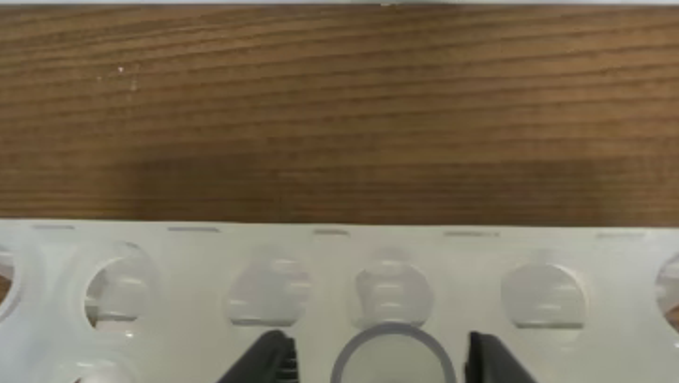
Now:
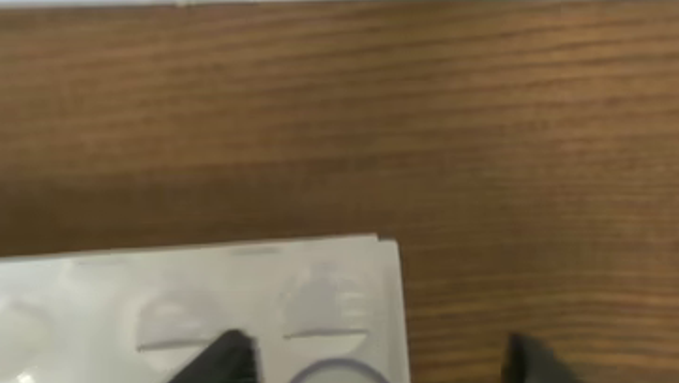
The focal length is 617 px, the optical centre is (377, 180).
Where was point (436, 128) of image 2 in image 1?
[650, 135]
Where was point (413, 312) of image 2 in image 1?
hidden
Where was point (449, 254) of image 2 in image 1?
hidden
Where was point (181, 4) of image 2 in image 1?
[384, 5]
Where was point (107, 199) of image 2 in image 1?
[330, 192]
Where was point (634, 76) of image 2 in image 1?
out of view
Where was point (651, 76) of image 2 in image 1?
out of view
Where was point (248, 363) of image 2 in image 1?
on the gripper
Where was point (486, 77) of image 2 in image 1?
out of view
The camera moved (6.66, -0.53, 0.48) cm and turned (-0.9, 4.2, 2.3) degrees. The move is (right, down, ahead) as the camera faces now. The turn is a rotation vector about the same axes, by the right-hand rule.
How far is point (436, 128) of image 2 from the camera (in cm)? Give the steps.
Same point in image 1: (650, 135)
Lens distortion: small
With the camera's turn undone = (650, 135) rotated by (0.9, -4.2, -2.3) degrees = (596, 117)
Disparity in x = 596 − 436 = 160 px
Pixels from centre = 596 − 377 = 219 px
Depth = (focal length × move right − pixels from centre × move ahead) ÷ disparity = (617 × 6.66 − 219 × 0.48) ÷ 160 = (4109.22 − 105.12) ÷ 160 = 4004.1 ÷ 160 = 25.0 cm
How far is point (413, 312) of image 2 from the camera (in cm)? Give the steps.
Same point in image 1: hidden, so can't triangulate
Depth by eye ≈ 21.6 cm
